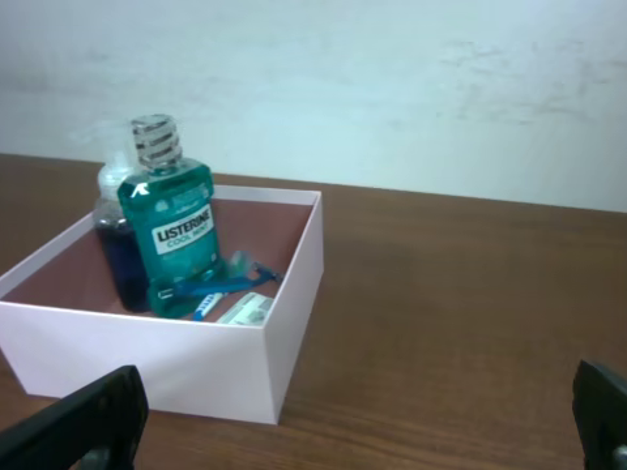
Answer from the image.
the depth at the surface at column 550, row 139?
The camera is 21.2 inches from the surface at column 550, row 139.
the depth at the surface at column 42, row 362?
The camera is 12.1 inches from the surface at column 42, row 362.
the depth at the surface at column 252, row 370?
The camera is 10.7 inches from the surface at column 252, row 370.
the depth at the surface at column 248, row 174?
The camera is 27.4 inches from the surface at column 248, row 174.
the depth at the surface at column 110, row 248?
The camera is 14.8 inches from the surface at column 110, row 248.
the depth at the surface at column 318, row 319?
The camera is 15.3 inches from the surface at column 318, row 319.
